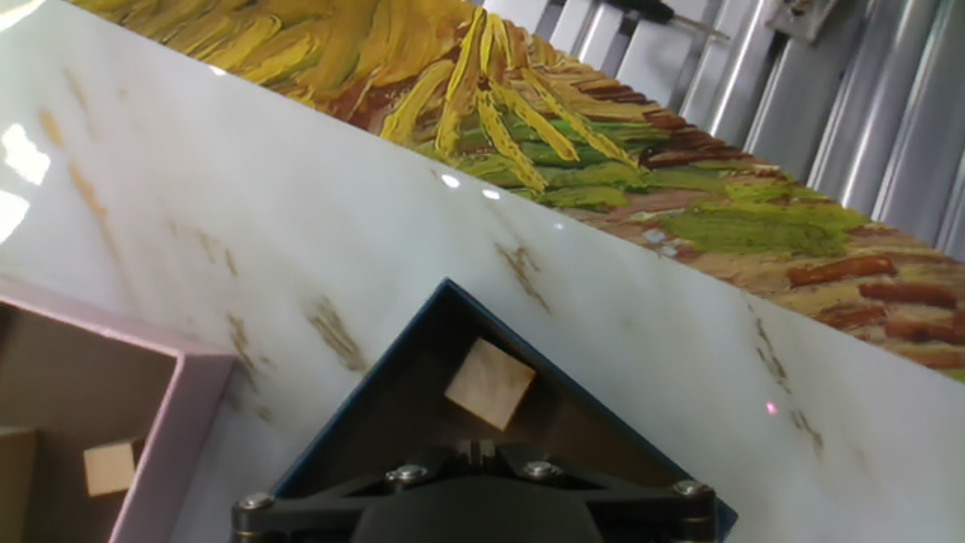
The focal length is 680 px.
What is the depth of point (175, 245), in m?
0.327
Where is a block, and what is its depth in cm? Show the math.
Pixel: (493, 377)
Endpoints: (473, 413), (508, 354)
Apparent span = √((508 - 473)² + (413 - 354)²) = 69 px
Physical span ≈ 3.0 cm
Depth = focal length × physical span / apparent span = 680 × 3.0 / 69 = 29.6 cm
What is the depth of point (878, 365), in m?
0.354
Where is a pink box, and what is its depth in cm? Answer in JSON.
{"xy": [109, 379], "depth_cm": 31.4}
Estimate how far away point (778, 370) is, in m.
0.348
